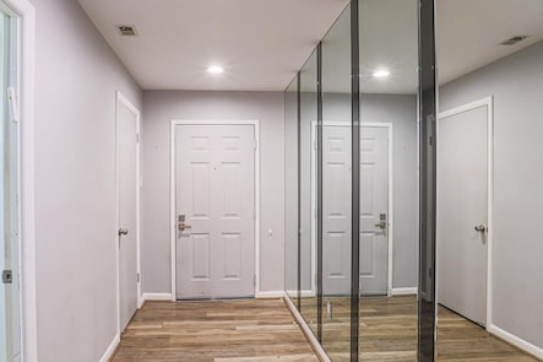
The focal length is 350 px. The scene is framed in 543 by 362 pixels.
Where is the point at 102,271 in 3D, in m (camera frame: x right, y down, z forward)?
(-1.26, 0.67, 2.46)

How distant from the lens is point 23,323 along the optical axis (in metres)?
1.42

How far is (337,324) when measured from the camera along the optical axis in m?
2.43

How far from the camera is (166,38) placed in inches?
103

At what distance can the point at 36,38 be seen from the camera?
1546mm

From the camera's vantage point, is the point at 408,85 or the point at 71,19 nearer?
the point at 408,85

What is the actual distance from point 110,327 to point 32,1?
90.7 inches

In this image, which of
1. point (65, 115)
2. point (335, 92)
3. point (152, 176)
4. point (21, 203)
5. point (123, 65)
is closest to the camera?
point (21, 203)

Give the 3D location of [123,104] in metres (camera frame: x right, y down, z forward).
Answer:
(-1.38, -0.70, 3.11)

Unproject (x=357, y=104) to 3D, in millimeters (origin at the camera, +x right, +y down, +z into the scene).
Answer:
(475, -431, 2071)

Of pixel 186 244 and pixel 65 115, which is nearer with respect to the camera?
pixel 65 115

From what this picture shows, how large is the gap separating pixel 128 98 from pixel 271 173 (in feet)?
6.00

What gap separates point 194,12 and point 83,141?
109 cm

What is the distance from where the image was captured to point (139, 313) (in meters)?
3.56

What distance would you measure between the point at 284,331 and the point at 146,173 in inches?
90.2

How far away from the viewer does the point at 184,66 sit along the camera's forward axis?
3251 mm

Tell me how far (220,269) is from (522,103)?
11.8 feet

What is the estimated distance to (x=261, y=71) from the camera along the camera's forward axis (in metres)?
3.49

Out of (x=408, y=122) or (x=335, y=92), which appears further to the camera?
(x=335, y=92)

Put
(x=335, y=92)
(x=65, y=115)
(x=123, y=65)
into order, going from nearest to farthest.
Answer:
1. (x=65, y=115)
2. (x=335, y=92)
3. (x=123, y=65)

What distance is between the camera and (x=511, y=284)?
110 cm

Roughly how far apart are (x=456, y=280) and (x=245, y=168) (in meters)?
3.07

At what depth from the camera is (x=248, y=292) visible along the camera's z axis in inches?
164
